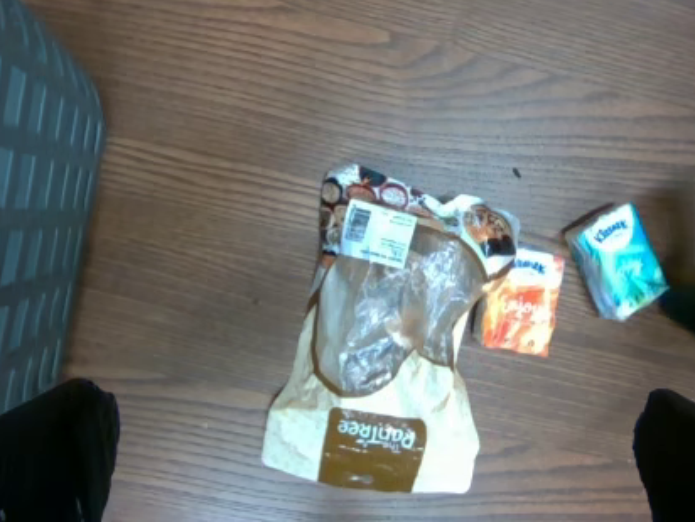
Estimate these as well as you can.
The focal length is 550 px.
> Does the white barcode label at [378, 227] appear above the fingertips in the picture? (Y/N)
Y
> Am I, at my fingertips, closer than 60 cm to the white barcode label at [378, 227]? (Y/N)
Y
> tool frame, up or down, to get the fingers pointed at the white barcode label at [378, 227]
down
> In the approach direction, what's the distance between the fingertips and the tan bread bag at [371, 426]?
20.3 cm
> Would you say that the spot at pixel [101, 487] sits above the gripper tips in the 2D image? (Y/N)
N
